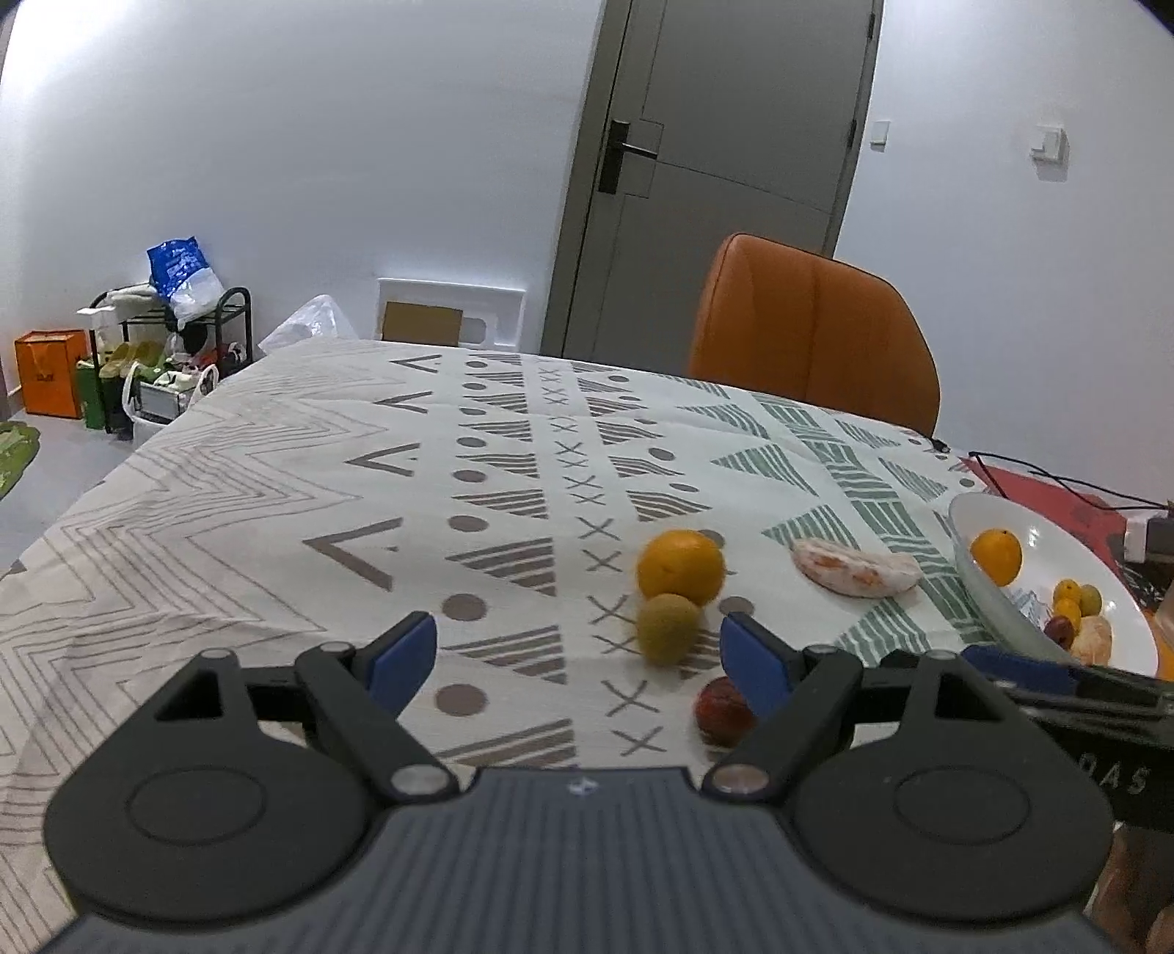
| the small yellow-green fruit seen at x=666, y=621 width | 25 millimeters. |
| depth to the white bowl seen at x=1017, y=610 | 217 millimeters. |
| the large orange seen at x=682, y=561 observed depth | 225 millimeters. |
